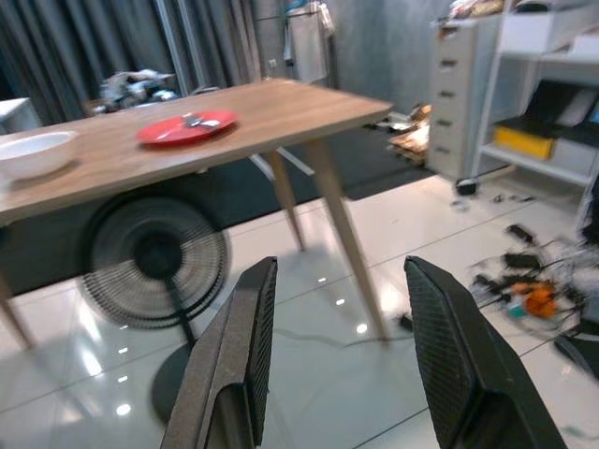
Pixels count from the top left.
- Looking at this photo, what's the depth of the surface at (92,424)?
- 97.9 centimetres
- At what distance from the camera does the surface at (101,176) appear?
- 61.1 centimetres
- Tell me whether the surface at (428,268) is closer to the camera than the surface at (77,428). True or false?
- true
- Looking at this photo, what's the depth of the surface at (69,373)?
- 112.3 centimetres
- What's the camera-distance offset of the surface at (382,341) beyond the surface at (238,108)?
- 16.0 centimetres
